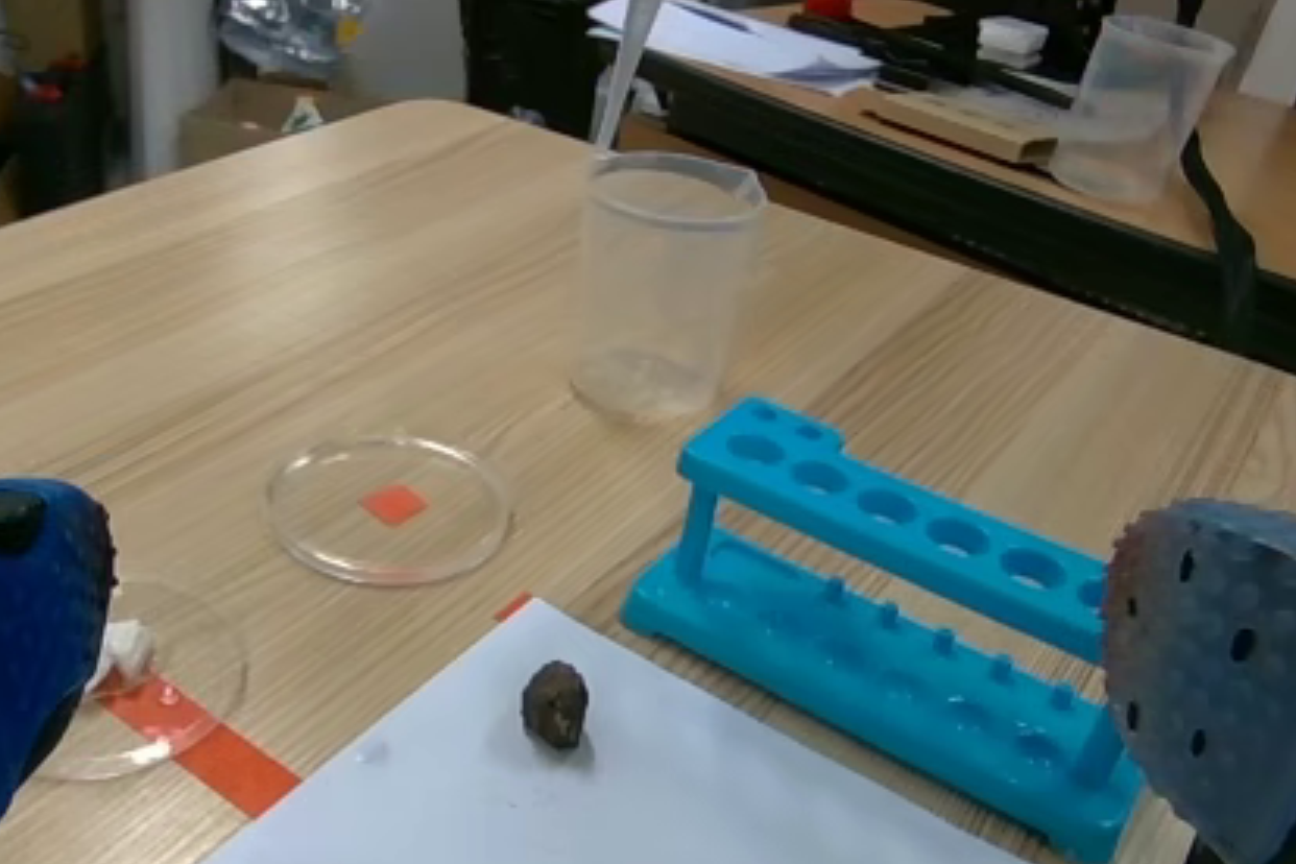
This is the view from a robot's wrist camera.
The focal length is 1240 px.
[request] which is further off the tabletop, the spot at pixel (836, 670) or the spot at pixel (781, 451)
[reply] the spot at pixel (781, 451)
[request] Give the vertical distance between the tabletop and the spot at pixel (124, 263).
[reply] 0.0 centimeters
